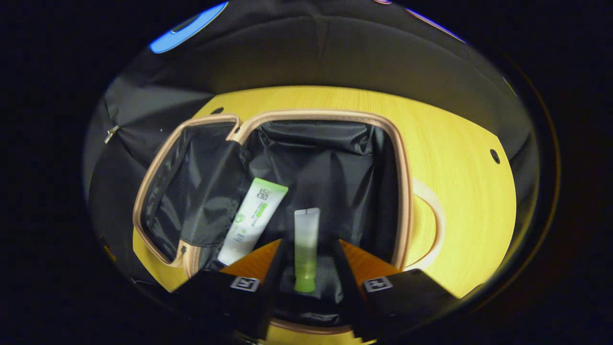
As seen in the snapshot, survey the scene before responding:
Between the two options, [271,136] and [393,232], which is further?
[271,136]

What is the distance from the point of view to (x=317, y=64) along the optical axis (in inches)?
9.96

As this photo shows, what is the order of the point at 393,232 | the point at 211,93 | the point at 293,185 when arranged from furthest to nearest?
the point at 211,93 → the point at 293,185 → the point at 393,232

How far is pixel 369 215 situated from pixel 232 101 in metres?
0.497

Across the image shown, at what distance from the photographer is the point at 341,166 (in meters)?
0.227

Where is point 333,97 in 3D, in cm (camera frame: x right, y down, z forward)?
(6.2, -21.6, 31.5)

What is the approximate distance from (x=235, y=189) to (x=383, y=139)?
8.98 inches

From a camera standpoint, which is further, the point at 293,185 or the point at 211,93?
the point at 211,93

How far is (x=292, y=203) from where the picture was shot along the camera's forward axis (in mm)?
210

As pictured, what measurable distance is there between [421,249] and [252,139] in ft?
1.090

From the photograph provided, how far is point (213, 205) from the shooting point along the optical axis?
0.170 m

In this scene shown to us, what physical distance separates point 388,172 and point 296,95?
0.307 metres

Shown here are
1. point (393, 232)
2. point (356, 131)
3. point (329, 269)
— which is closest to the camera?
point (393, 232)

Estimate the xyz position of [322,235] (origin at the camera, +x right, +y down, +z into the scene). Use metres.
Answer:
(0.019, 0.085, 0.183)

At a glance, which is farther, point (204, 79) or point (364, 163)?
point (204, 79)

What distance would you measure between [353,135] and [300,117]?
0.275 ft

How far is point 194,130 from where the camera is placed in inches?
9.93

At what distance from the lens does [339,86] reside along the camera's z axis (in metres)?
0.329

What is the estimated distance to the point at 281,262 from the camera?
0.348 ft

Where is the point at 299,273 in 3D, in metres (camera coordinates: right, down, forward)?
(-0.009, 0.126, 0.142)

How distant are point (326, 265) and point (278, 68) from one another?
450 mm

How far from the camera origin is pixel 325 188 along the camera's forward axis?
0.216 meters

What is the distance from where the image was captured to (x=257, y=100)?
0.356 metres
